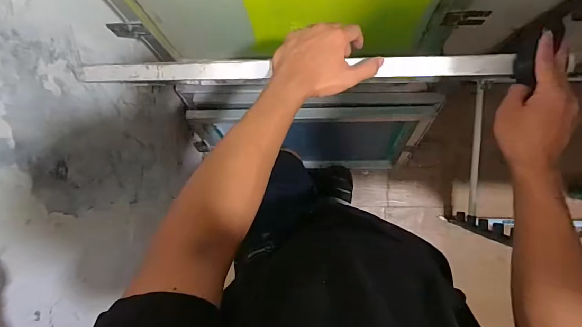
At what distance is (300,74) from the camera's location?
0.42 metres

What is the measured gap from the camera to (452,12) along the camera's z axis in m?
0.68

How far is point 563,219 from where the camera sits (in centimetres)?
39.3

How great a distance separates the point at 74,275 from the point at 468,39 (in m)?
1.06

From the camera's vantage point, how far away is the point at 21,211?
55.2cm

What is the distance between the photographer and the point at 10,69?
1.751 ft

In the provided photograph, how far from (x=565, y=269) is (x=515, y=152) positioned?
132 millimetres

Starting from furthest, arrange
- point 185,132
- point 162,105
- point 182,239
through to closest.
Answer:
point 185,132, point 162,105, point 182,239

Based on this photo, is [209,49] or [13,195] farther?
[209,49]

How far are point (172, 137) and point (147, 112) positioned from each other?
162 millimetres

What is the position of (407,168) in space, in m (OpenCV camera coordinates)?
(0.432, 0.018, 1.357)

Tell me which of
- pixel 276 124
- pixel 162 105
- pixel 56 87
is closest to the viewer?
pixel 276 124

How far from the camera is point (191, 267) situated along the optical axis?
0.998ft

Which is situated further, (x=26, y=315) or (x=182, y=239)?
(x=26, y=315)

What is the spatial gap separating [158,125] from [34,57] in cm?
48.5

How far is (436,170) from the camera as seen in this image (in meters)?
1.34

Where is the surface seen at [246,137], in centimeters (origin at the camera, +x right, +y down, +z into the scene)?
(-4.6, -2.7, 36.9)

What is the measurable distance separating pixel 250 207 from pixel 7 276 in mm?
436

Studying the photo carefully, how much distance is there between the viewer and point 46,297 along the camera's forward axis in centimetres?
60.7

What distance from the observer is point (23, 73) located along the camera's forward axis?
0.56 meters

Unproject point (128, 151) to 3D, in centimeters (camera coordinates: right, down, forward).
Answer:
(-40.6, -3.1, 88.9)

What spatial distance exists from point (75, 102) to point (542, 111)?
758 mm

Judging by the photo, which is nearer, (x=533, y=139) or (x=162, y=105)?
(x=533, y=139)
